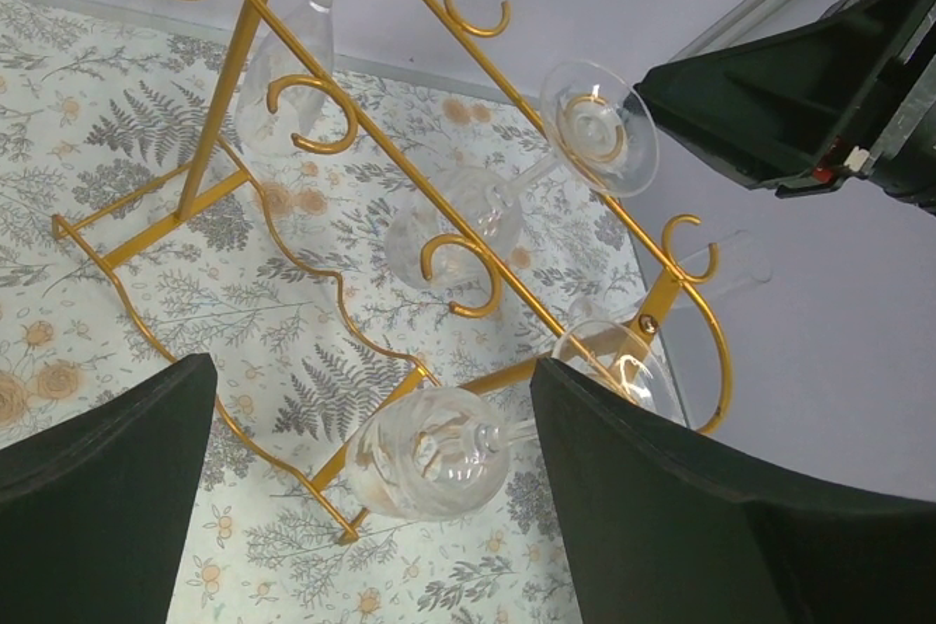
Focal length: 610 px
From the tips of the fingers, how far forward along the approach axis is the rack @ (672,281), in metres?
The approach depth from the fingertips to the rack @ (672,281) is about 0.101 m.

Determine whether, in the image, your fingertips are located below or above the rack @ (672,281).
In the image, the fingertips are below the rack @ (672,281).

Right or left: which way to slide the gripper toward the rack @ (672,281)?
Aligning the TCP with the rack @ (672,281) requires a shift to the right.

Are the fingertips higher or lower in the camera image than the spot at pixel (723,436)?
In the camera image, the fingertips appear higher than the spot at pixel (723,436).

